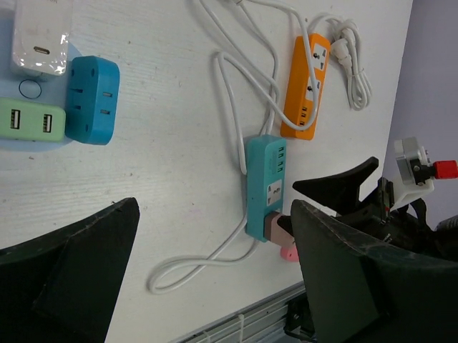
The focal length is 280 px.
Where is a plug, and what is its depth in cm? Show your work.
Location: (93, 91)
Opposite edges: (86, 143), (96, 57)
Size in the image = √((96 - 86)² + (143 - 57)²) = 87 px
Actual size ≈ 6.2 cm
Depth = focal length × actual size / size in the image = 280 × 6.2 / 87 = 20.0 cm
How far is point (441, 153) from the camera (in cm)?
66.4
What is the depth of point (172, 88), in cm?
32.3
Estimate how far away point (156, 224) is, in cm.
34.5
